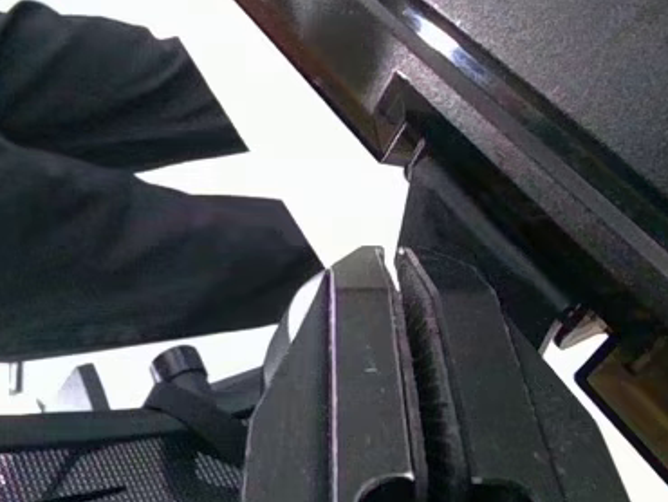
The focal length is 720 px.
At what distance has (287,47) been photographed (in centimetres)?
12.5

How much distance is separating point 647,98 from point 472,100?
0.071ft

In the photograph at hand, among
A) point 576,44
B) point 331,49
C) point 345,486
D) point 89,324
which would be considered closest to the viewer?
point 345,486

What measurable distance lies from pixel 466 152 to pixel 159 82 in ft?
2.53

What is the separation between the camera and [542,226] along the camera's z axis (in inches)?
3.67

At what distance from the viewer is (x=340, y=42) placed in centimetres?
11.5

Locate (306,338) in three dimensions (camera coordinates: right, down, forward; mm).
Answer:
(-3, 9, 76)

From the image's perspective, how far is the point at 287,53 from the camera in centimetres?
12.5

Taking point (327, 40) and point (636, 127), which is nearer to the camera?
point (636, 127)

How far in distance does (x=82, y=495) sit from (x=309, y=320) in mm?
469

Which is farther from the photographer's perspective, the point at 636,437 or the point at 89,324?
the point at 89,324

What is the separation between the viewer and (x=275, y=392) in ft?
0.23

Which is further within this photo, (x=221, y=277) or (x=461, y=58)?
(x=221, y=277)

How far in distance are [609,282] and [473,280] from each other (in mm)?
16

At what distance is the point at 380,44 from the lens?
0.10 metres

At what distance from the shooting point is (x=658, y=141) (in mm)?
78

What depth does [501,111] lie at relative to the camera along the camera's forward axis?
9.0cm

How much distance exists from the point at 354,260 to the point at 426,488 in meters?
0.03

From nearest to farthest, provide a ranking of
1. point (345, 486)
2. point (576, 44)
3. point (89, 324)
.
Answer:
point (345, 486) → point (576, 44) → point (89, 324)

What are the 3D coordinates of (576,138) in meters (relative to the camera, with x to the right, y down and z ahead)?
(0.028, -0.013, 0.084)

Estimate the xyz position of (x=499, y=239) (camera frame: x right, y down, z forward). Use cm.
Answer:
(2.2, -0.2, 9.6)

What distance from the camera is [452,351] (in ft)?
0.24

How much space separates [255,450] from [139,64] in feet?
2.63
